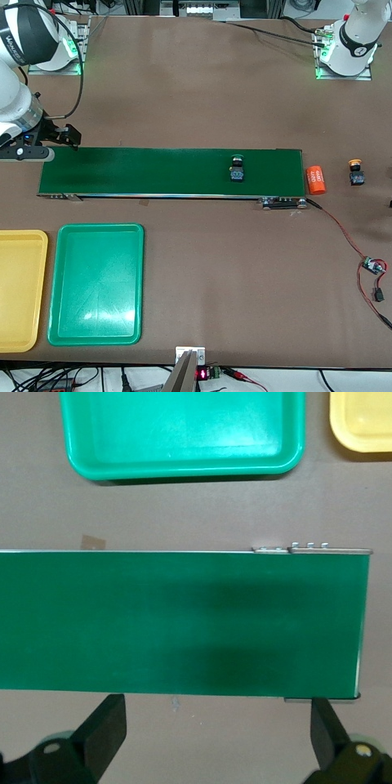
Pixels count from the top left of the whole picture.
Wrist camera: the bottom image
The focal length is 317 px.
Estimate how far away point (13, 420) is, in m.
0.354
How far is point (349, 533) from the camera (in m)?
0.363
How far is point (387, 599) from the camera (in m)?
0.377
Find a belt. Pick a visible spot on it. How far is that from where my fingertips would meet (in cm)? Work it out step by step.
Where the fingertips would meet: pixel (221, 704), depth ≈ 16.4 cm
Belt: pixel (167, 621), depth ≈ 31.8 cm
Ahead = object depth - fingertip depth = 31.8 - 16.4 = 15.4 cm
Right of the fingertips ≈ -6.4 cm
Down from the fingertips ≈ -2.7 cm
Total distance = sqrt(ahead^2 + right^2 + down^2) = sqrt(15.4^2 + (-6.4)^2 + (-2.7)^2) = 16.9 cm
